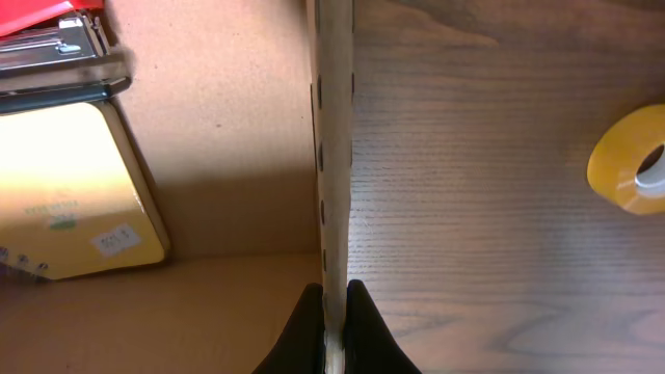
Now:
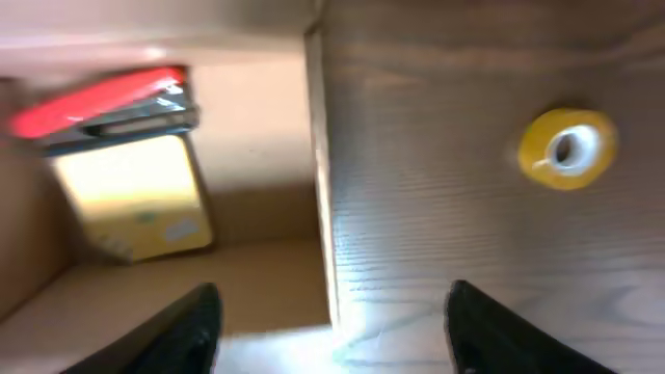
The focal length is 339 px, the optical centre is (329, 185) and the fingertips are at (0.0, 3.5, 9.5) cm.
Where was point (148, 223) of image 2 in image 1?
[66, 230]
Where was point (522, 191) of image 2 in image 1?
[577, 204]
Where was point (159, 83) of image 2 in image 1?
[58, 11]
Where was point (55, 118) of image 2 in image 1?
out of view
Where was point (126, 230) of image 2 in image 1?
[33, 239]
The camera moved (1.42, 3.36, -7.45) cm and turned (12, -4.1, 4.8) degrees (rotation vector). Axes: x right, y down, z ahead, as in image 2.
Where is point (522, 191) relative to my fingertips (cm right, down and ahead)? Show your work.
Same point in image 1: (577, 204)
Lens distortion: small
Without the rotation = (577, 204) rotated by (-12, 4.1, -4.8) degrees = (628, 256)
Shift in x = 628 - 522 = 106 px
Pixels from centre = 628 - 329 = 299 px
Depth = (focal length × move right - pixels from centre × move ahead) / shift = (339 × 1.42 - 299 × (-7.45)) / 106 = (481.38 - (-2227.55)) / 106 = 2708.93 / 106 = 25.6 cm
Right of the camera = (x - centre x) × depth / focal length = (522 - 329) × 25.6 / 339 = 14.6 cm
Down from the camera = (y - centre y) × depth / focal length = (191 - 185) × 25.6 / 339 = 0.5 cm
Offset = (right, down, depth) - fingertips = (14.6, 0.5, 25.6) - (0.0, 3.5, 9.5) = (14.6, -3.0, 16.1) cm
Between the fingers? no
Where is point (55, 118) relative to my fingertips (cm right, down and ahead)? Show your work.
Same point in image 1: out of view, so can't triangulate
Estimated depth ≈ 19.7 cm
Right of the camera ≈ -16.2 cm
Down from the camera ≈ -3.9 cm
Offset = (right, down, depth) - fingertips = (-16.2, -3.9, 19.7) - (0.0, 3.5, 9.5) = (-16.2, -7.4, 10.2) cm
Between the fingers? no
